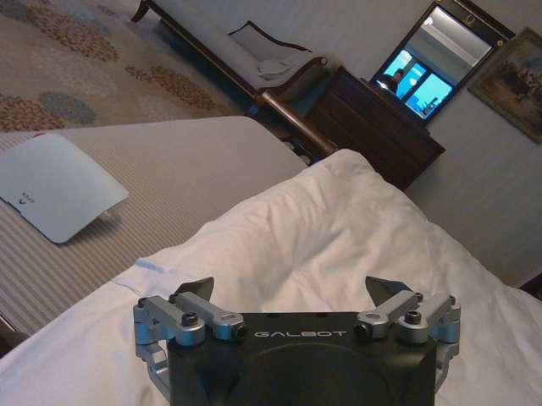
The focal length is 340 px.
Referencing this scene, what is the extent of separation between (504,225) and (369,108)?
68.79 inches

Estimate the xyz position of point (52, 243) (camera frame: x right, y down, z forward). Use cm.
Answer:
(-34.9, 5.4, 52.7)

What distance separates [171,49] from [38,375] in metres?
3.413

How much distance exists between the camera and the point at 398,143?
2.850 meters

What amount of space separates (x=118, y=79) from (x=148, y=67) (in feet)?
1.676

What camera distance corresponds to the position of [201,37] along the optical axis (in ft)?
9.683

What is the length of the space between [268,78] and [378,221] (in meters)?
2.197

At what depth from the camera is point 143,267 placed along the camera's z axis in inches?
15.10

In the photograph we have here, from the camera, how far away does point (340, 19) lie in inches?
123.72

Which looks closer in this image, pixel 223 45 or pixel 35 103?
pixel 35 103

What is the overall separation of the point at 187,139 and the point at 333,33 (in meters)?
2.694

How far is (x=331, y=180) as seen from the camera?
1.019m

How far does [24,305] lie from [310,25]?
347.1cm

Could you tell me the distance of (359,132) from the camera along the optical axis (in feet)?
9.652

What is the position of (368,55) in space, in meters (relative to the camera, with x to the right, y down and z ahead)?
(0.909, -1.456, 3.146)

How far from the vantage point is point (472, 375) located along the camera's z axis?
0.675 metres

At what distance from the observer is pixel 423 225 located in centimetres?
136.3

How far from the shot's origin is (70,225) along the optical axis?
54.4 centimetres

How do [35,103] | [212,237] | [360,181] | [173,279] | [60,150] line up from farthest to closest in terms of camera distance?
[35,103]
[360,181]
[60,150]
[212,237]
[173,279]

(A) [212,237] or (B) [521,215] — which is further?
(B) [521,215]

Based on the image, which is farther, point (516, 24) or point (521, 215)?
point (521, 215)

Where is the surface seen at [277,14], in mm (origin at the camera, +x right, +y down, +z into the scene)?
(47, -1938, 3309)

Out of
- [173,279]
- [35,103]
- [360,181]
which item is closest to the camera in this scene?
[173,279]
